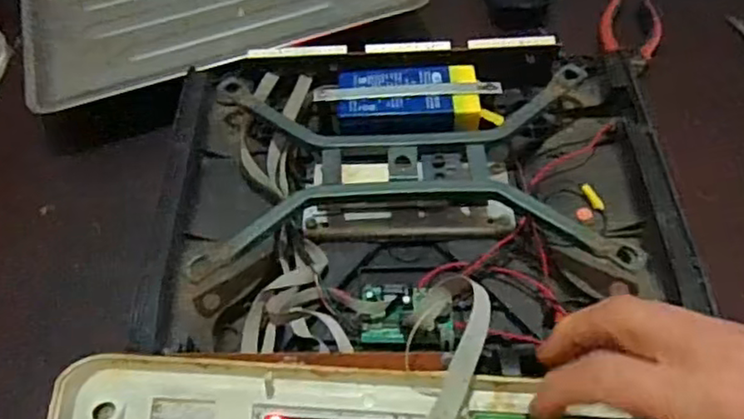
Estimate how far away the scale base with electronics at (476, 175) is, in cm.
44.0
